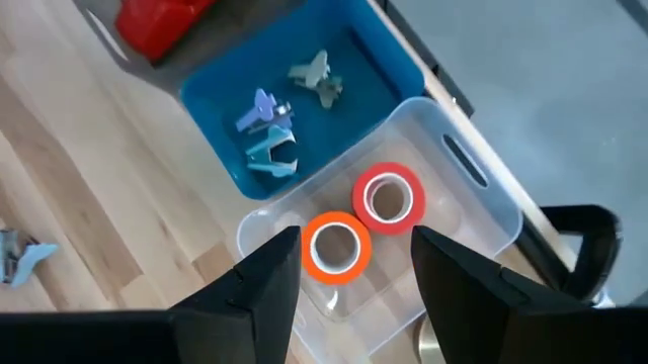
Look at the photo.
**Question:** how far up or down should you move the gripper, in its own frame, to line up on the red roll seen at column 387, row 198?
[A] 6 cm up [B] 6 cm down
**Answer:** B

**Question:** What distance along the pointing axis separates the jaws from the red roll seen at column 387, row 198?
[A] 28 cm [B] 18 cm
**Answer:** B

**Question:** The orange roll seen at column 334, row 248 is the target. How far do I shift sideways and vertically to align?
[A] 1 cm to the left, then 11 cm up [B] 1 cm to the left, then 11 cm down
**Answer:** B

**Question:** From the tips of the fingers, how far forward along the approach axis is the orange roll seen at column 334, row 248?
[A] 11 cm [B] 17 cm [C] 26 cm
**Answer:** B

